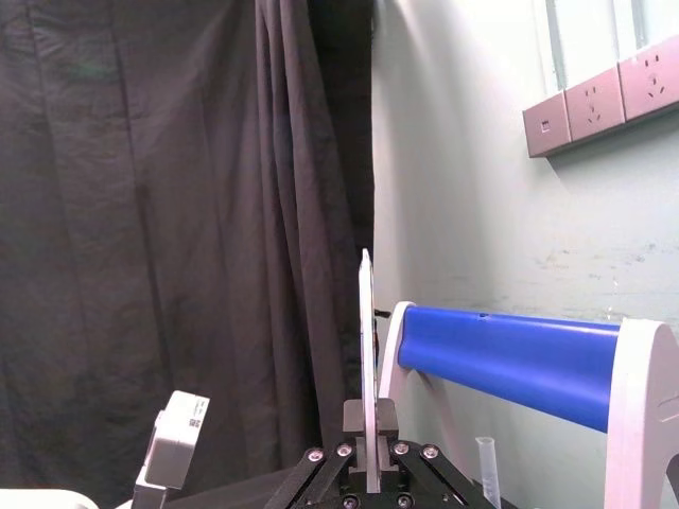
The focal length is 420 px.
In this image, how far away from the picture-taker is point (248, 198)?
110.3cm

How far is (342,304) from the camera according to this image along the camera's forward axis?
89.9cm

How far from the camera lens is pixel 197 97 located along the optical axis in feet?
3.659

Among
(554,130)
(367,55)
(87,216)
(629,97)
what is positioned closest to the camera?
(629,97)

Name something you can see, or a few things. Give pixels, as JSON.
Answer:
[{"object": "rod", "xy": [367, 339]}]

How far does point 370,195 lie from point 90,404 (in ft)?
3.003

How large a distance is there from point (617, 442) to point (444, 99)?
898 millimetres

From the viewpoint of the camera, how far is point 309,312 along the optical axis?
889mm

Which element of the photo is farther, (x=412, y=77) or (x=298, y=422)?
(x=412, y=77)

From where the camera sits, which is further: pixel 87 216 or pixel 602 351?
pixel 87 216

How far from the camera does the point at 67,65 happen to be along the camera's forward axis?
3.486ft

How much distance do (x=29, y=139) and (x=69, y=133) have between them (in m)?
0.093

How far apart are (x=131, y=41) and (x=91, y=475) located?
1.116 metres

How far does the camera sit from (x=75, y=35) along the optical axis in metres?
1.069

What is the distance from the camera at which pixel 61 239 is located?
1038mm

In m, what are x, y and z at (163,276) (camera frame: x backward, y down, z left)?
(-1.080, 0.039, 0.466)

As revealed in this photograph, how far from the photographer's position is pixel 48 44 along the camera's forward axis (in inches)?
41.66

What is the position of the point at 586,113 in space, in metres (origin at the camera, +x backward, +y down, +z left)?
(-0.633, -0.226, -0.371)
